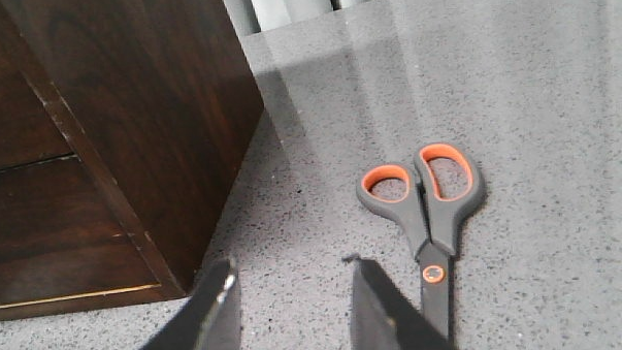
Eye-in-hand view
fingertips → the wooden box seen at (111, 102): 0.202 m
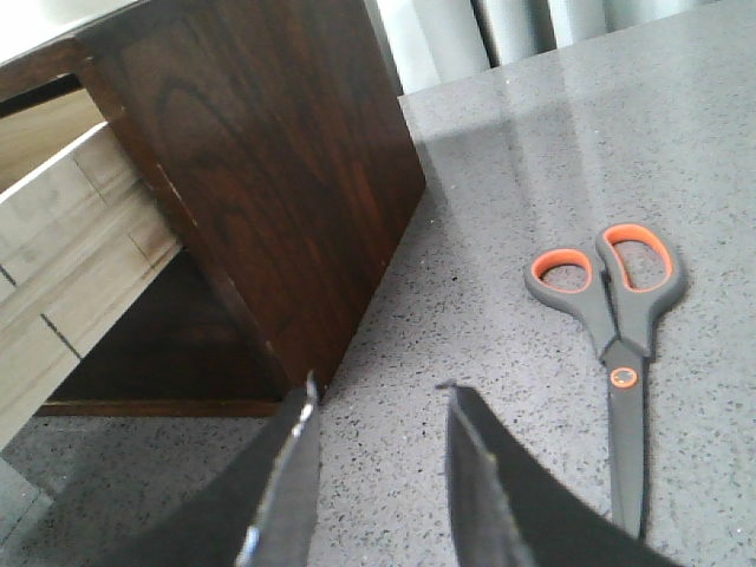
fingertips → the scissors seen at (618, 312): 0.199 m
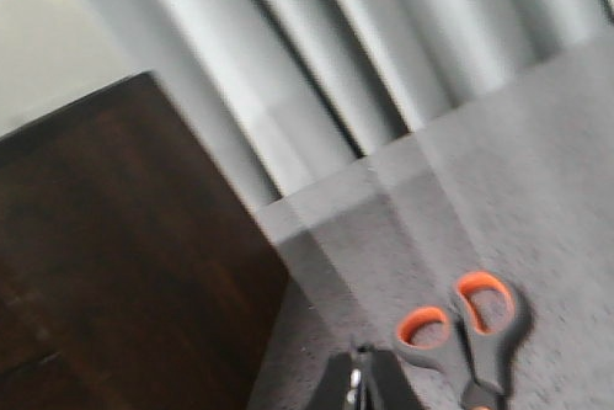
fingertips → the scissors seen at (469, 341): 0.210 m
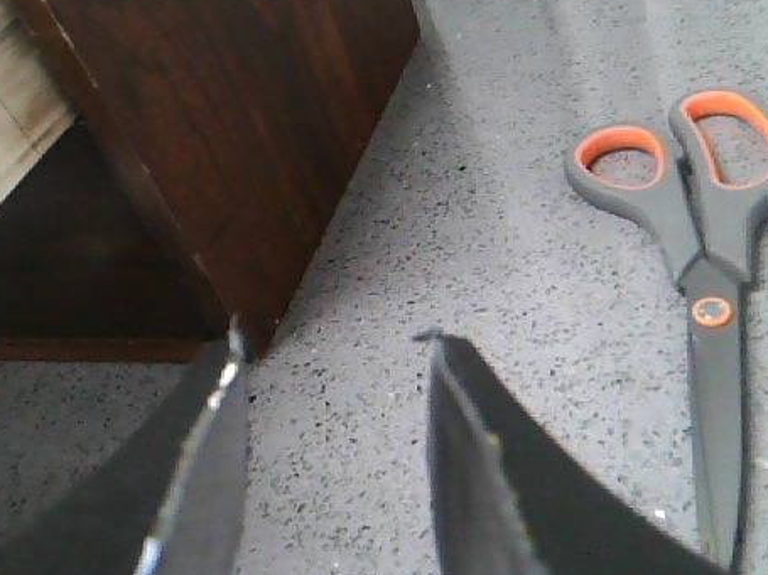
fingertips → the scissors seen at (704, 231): 0.197 m
